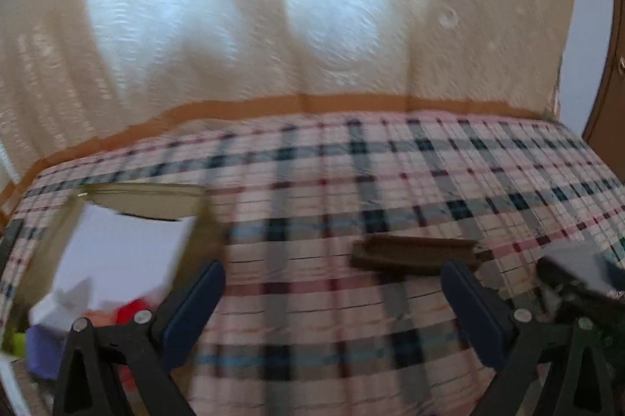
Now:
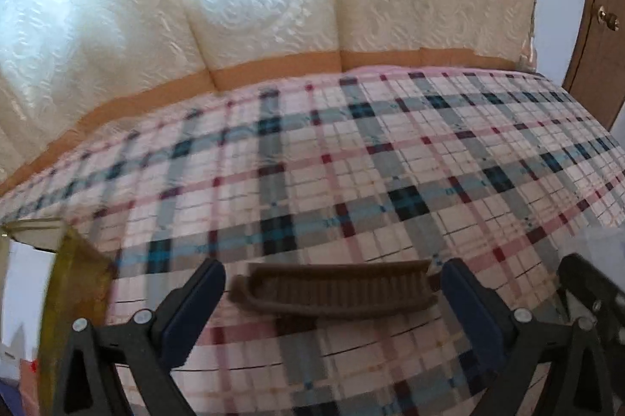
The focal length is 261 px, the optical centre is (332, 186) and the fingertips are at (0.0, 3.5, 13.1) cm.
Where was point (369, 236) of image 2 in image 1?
[435, 227]
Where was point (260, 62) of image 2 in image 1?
[346, 96]
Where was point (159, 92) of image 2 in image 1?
[256, 104]
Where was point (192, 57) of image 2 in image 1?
[292, 81]
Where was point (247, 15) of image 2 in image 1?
[345, 58]
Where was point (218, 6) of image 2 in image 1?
[323, 45]
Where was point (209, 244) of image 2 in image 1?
[323, 223]
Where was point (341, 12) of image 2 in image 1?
[413, 65]
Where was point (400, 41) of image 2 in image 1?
[452, 92]
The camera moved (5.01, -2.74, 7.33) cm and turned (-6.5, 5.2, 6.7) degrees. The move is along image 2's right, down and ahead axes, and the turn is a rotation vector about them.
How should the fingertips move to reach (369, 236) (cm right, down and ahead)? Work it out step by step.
In image 1: (435, 227)
Lens distortion: small
Corrected for the turn = (435, 227) rotated by (6.5, -5.2, -6.7) degrees = (410, 186)
Shift in y = 186 - 236 = -50 px
Pixels from centre = 186 - 186 = 0 px
Depth = (focal length * move down - pixels from centre * move ahead) / shift = (261 * (-2.74) - 0 * 7.33) / (-50) = (-715.14 - 0) / (-50) = -715.14 / (-50) = 14.3 cm
Right of the camera = (x - centre x) * depth / focal length = (369 - 332) * 14.3 / 261 = 2.0 cm
Down from the camera = (y - centre y) * depth / focal length = (236 - 186) * 14.3 / 261 = 2.7 cm
Offset = (right, down, depth) - fingertips = (2.0, 2.7, 14.3) - (0.0, 3.5, 13.1) = (2.0, -0.8, 1.2) cm
Between the fingers? maybe
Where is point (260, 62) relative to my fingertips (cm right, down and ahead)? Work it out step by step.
In image 1: (346, 96)
Lens distortion: too large to triangulate
Estimated depth: about 25.2 cm
Right of the camera: about -7.8 cm
Down from the camera: about -13.4 cm
Offset = (right, down, depth) - fingertips = (-7.8, -13.4, 25.2) - (0.0, 3.5, 13.1) = (-7.8, -16.9, 12.1) cm
Between the fingers? no
